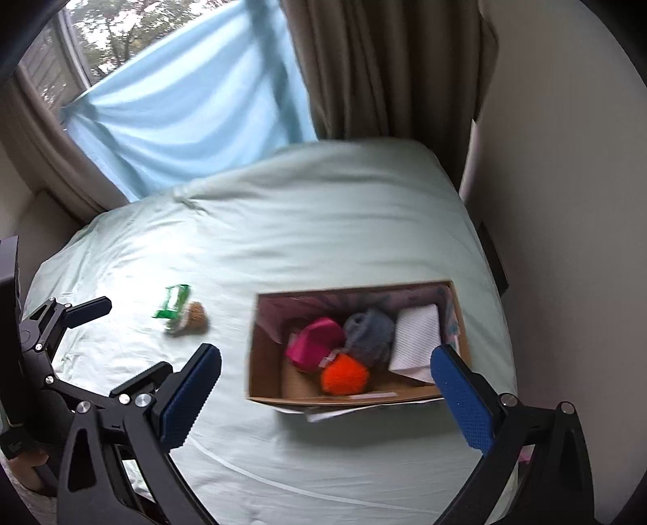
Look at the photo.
Looking at this photo, is point (207,352) or the small brown soft toy at (196,317) farther from where the picture was taken?

the small brown soft toy at (196,317)

Compared with the green packet at (172,301), is the white towel at (416,337) closer to the camera?

yes

How far does the camera sit from the blue curtain at (189,105)?

about 27.8 in

How far do you reckon the grey fuzzy cloth at (370,329) is from the cardboard box at (263,355)?

about 6.8 in

Estimate the true distance between the blue curtain at (189,105) and the green packet at (172,301).

about 31.1 in

